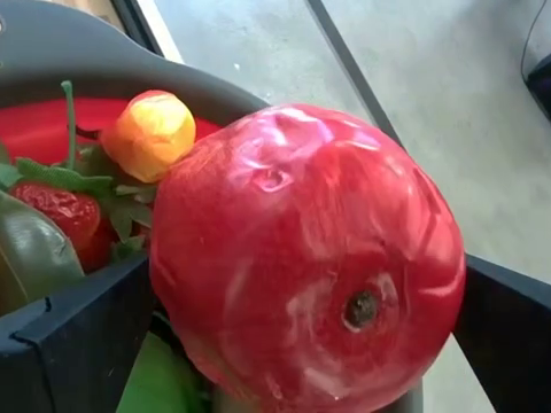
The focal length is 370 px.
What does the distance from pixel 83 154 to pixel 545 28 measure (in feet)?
9.361

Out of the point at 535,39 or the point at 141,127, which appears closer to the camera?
the point at 141,127

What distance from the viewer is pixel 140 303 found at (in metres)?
0.094

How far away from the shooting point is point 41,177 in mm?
107

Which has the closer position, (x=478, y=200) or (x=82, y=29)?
(x=82, y=29)

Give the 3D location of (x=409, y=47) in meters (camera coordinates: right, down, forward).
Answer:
(0.636, -0.758, 1.782)

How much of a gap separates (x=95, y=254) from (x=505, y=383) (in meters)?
0.115

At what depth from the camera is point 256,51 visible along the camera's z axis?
1429 millimetres

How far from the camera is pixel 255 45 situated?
4.707ft

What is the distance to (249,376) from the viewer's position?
0.072m

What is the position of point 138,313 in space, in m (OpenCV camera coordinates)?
(-0.034, 0.027, 0.093)

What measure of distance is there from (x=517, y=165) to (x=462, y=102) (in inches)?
15.92

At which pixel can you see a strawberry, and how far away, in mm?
(66,212), 108 mm

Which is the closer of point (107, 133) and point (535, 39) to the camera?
point (107, 133)

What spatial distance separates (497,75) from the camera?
6.446 ft

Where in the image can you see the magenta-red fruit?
(305, 258)

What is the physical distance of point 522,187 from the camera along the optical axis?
5.841 ft

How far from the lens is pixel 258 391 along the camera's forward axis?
0.074 meters

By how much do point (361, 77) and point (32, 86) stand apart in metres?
1.641
